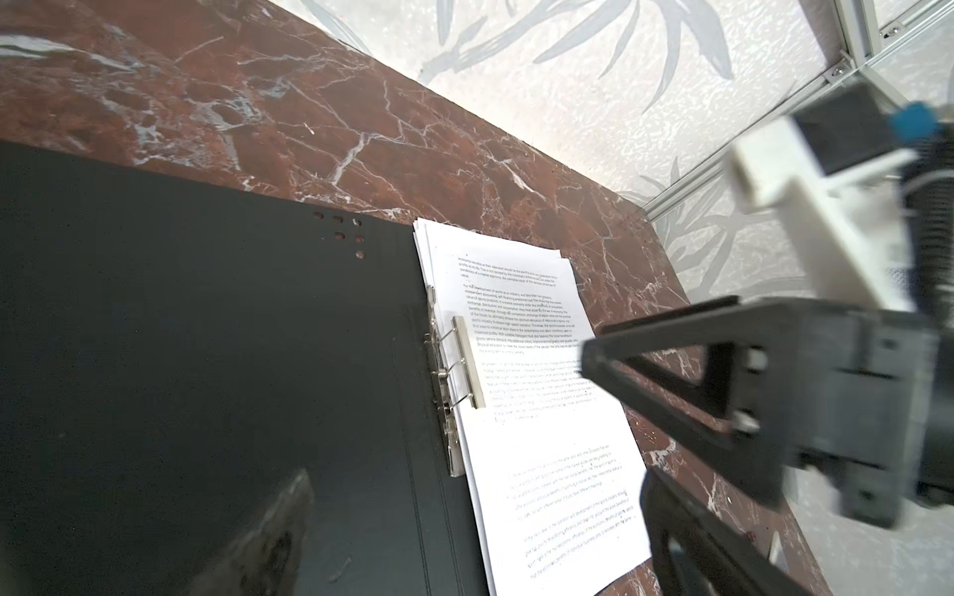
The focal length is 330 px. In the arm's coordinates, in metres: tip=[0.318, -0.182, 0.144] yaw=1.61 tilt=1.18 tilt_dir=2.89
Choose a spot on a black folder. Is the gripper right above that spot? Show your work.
Black folder: pixel (213, 319)
Going straight down, the gripper lands at: (335, 524)
Offset right in the image ≈ -0.090 m
Offset up in the image ≈ 0.090 m
Image right, in the arm's axes = (cos(yaw), sin(yaw)) = (cos(1.61), sin(1.61)) = (-0.039, 0.999)
Image up, in the arm's axes = (-sin(yaw), cos(yaw)) = (-0.999, -0.039)
Move = offset right · image right + offset up · image up = -0.090 · (-0.039, 0.999) + 0.090 · (-0.999, -0.039) = (-0.086, -0.093) m
Goal = tip + move = (0.318, -0.182) + (-0.086, -0.093) = (0.232, -0.275) m
Distance to move = √((-0.086)² + (-0.093)²) = 0.127 m
Lined up (within 0.02 m)? 0.127 ≥ 0.02, so no
